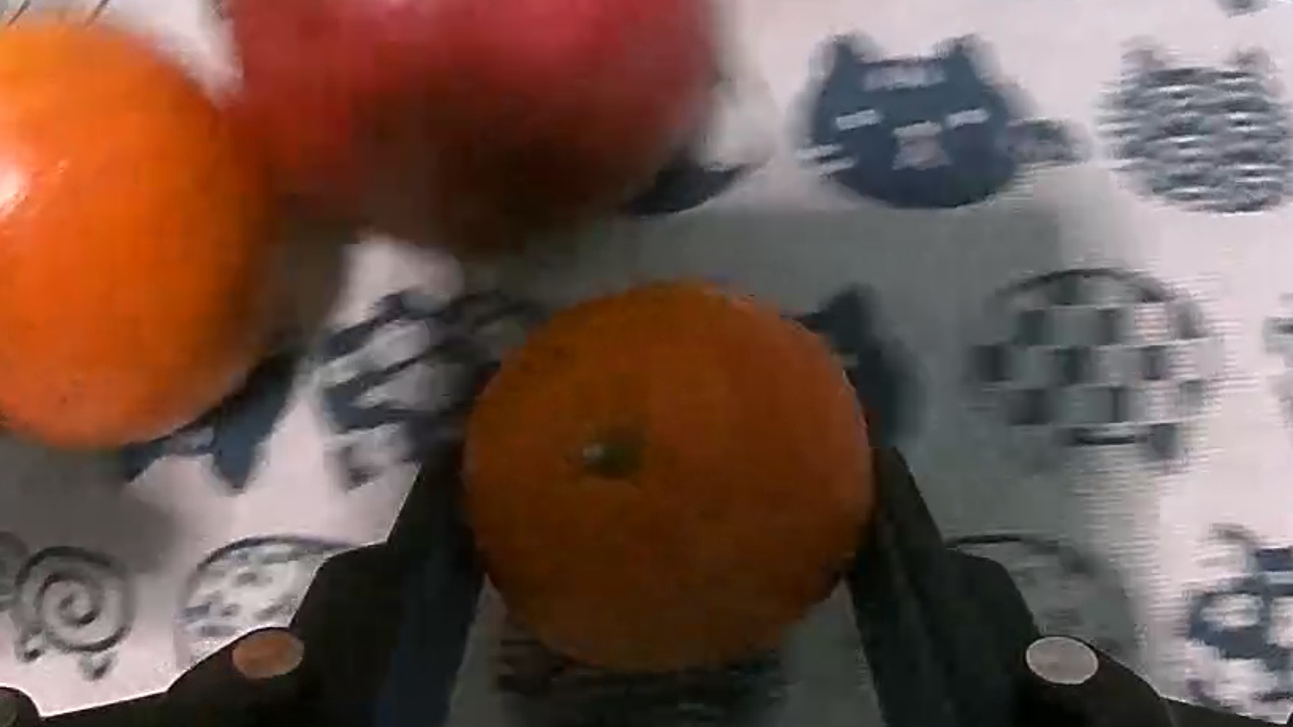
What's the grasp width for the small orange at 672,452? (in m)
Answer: 0.042 metres
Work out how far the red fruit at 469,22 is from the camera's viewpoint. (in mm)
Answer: 109 millimetres
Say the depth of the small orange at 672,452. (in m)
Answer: 0.089 metres
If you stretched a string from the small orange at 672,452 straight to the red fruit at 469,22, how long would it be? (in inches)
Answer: 2.1 inches
